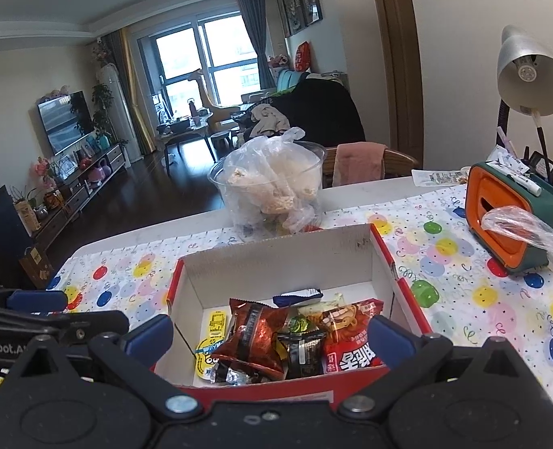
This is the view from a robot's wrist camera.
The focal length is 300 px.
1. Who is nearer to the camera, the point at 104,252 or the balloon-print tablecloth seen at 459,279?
I'd say the balloon-print tablecloth seen at 459,279.
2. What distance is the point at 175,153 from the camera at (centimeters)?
422.4 cm.
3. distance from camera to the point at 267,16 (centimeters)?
390.6 cm from the camera.
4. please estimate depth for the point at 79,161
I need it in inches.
Approximately 131.1 in.
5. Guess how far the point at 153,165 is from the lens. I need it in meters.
About 4.043 m from the camera.
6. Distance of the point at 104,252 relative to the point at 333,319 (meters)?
They're about 0.643 m apart.
